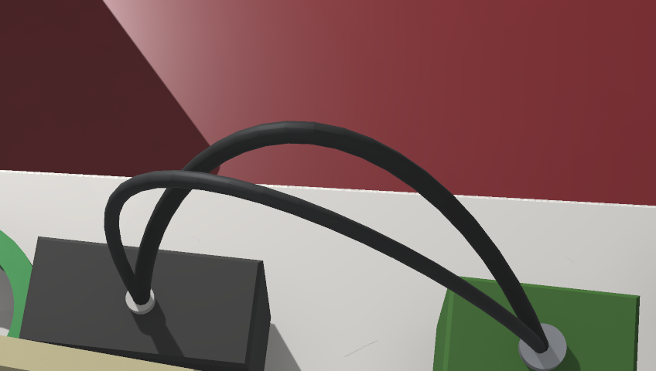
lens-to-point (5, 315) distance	78.1 cm
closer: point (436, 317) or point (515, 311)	point (515, 311)
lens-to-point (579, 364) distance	67.2 cm
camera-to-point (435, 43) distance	160.9 cm
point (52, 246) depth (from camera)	68.3 cm
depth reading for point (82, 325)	67.0 cm
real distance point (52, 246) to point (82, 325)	4.1 cm
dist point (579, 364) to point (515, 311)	6.1 cm
